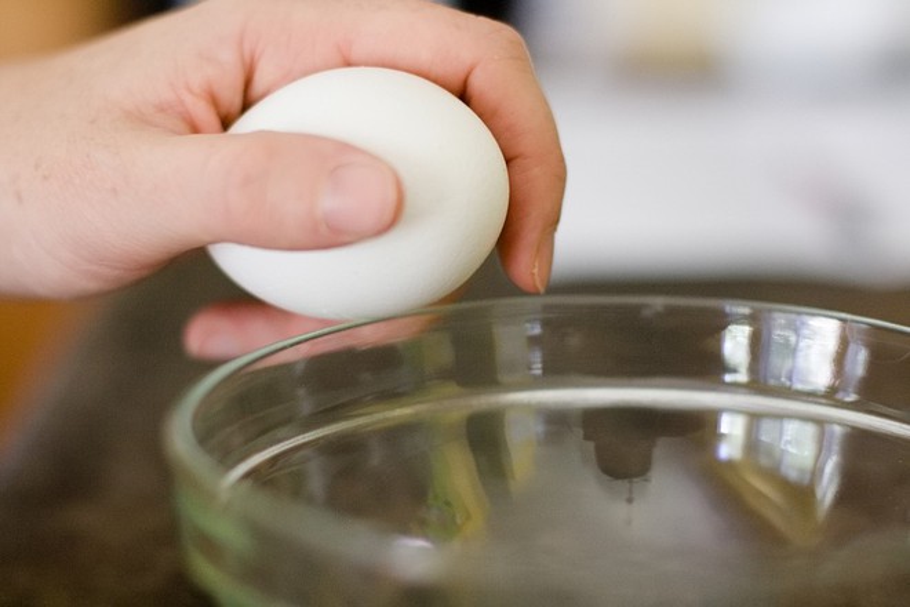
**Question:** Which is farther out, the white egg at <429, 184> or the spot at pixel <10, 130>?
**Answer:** spot at pixel <10, 130>

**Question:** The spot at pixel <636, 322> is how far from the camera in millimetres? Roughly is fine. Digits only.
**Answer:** 311

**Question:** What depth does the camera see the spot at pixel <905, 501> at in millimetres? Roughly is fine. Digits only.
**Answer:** 281

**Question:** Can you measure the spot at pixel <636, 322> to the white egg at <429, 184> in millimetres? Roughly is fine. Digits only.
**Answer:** 45

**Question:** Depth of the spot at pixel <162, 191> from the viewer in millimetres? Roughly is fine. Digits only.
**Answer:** 306

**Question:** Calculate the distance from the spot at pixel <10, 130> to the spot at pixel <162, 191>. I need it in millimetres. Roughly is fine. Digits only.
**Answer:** 64

